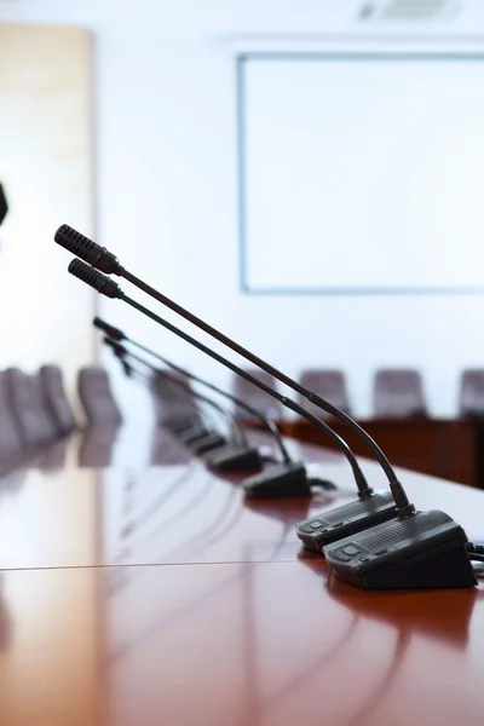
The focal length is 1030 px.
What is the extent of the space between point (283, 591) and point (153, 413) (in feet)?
26.1

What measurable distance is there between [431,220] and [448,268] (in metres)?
0.45

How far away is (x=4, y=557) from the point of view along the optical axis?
1.39 metres

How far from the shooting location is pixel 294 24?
8758 mm

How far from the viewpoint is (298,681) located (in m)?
0.77

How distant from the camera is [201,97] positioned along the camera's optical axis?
8969 mm

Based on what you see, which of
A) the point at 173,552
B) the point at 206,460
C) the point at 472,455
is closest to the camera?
the point at 173,552

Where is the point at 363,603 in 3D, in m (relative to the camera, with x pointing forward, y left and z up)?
(1.04, -0.12, -0.24)

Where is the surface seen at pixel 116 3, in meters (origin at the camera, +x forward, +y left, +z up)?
(8.59, 1.05, 3.01)

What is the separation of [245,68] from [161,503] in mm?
7469

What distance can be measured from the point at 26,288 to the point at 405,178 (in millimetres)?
3461

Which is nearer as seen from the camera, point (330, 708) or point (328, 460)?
point (330, 708)

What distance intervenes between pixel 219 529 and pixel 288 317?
294 inches

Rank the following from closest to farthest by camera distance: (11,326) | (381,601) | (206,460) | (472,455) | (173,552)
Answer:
(381,601) < (173,552) < (206,460) < (472,455) < (11,326)

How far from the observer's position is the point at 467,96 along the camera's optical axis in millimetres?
9047

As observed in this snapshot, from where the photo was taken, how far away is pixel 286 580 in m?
1.19

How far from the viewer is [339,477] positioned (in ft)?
8.37

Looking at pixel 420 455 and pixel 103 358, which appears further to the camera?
pixel 103 358

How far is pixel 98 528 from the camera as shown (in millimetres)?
1689

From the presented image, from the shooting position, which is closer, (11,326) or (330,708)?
(330,708)

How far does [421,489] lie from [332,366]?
6.94m

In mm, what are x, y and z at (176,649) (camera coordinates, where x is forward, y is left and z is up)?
(871, 56, -243)

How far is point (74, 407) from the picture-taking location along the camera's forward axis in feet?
29.9
